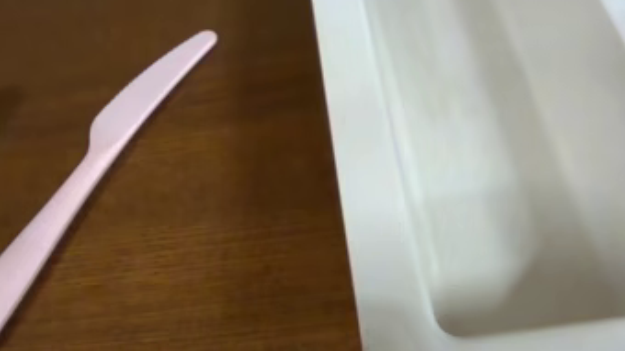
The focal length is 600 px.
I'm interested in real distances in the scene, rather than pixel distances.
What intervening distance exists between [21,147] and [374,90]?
0.166 metres

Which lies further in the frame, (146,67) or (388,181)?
(146,67)

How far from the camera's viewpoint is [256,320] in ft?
0.662

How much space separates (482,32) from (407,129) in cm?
6.0

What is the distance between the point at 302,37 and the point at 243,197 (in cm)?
8.7

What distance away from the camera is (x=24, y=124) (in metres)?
0.268

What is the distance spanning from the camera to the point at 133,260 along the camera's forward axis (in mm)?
221

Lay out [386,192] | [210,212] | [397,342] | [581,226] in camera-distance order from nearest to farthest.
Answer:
[397,342]
[386,192]
[581,226]
[210,212]

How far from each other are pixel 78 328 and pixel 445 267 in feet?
0.431

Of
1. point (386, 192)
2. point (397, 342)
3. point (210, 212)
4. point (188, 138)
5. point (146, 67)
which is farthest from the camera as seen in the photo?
point (146, 67)

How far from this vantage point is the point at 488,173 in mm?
221

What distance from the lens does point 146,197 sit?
236 mm

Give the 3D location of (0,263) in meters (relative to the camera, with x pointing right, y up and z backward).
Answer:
(-0.120, -0.034, -0.223)

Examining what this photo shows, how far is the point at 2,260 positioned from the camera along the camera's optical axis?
8.80 inches

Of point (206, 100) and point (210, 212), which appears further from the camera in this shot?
point (206, 100)

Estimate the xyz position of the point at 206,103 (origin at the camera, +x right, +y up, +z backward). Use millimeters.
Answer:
(-46, 31, -260)

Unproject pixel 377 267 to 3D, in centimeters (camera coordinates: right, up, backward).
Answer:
(1.7, -2.5, -16.1)

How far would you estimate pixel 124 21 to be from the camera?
0.298 m

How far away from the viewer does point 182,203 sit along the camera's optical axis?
9.15 inches

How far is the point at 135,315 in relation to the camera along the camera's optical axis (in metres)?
0.208

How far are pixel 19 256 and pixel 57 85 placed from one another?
92 millimetres

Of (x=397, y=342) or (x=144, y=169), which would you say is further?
(x=144, y=169)

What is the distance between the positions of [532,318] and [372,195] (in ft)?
0.222
